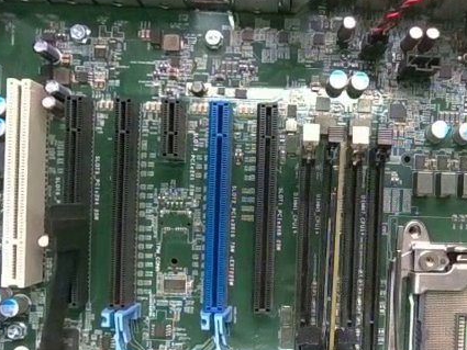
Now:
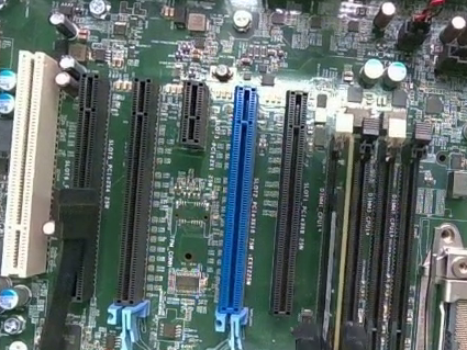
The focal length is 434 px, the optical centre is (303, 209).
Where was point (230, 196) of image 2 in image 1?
[209, 204]
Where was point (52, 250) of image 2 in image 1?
[47, 261]
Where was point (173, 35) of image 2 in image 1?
[150, 55]
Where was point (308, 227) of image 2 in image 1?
[284, 229]
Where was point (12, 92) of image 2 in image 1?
[3, 117]
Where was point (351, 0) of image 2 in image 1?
[315, 15]
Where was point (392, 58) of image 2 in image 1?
[356, 68]
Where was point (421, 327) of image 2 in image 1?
[392, 317]
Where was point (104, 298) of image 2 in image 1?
[98, 303]
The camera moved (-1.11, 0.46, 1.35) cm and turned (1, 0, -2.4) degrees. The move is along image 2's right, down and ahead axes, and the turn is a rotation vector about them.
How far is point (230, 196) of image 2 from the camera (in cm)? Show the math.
In image 1: (209, 204)
Lens distortion: small
With the camera's turn undone = (209, 204) rotated by (-1, 0, 2.4) degrees = (209, 208)
Disparity in x = 209 - 230 = -21 px
Pixels from centre = 209 - 303 = -94 px
Depth = (focal length * move right - pixels from centre * move ahead) / disparity = (434 * (-1.11) - (-94) * 1.35) / (-21) = (-481.74 - (-126.9)) / (-21) = -354.84 / (-21) = 16.9 cm
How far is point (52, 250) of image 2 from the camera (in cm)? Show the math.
In image 1: (47, 261)
Lens distortion: small
With the camera's turn undone = (47, 261) rotated by (-1, 0, 2.4) degrees = (44, 258)
Disparity in x = 44 - 52 = -8 px, too small to triangulate
Depth ~ 17.6 cm
